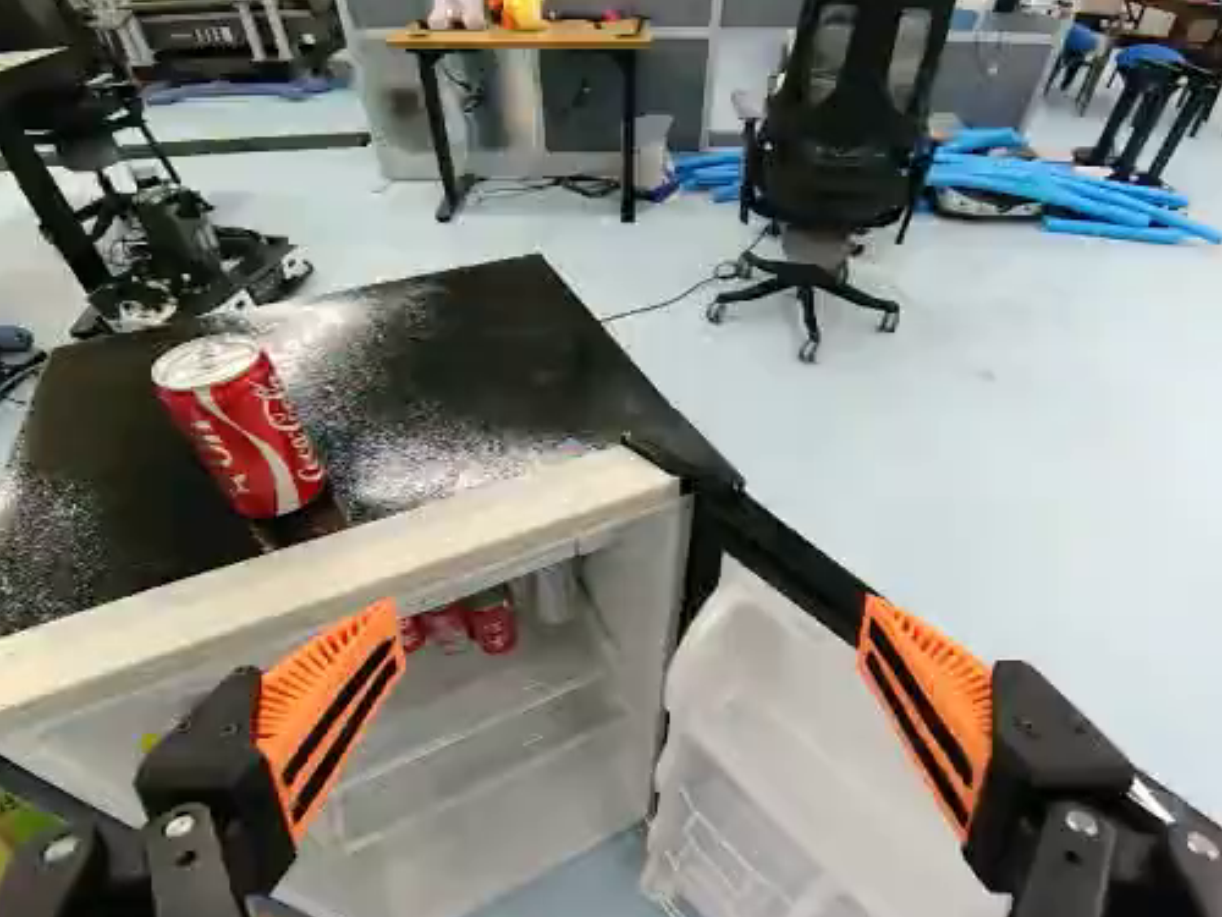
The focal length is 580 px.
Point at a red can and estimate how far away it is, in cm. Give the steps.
Position in the image: (218, 387)
Edges: (194, 340), (284, 514)
Size in pixels = sqrt((284 - 194)^2 + (514 - 340)^2) = 196 px
Physical size: about 11.3 cm
Distance = focal length * physical size / size in pixels = 580 * 11.3 / 196 = 33.4 cm
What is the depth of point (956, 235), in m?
2.651
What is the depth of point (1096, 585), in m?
1.297
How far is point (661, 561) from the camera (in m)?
0.457
